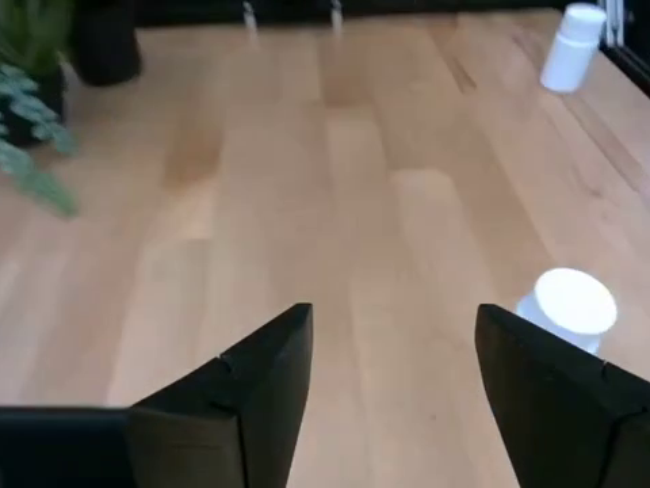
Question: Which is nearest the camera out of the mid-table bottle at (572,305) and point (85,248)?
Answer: mid-table bottle at (572,305)

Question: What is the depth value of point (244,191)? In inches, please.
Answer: 13.8

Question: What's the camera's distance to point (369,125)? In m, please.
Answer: 0.406

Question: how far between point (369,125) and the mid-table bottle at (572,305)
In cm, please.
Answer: 26.4

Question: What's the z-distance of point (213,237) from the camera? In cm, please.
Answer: 31.7

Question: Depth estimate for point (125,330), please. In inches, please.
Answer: 10.6

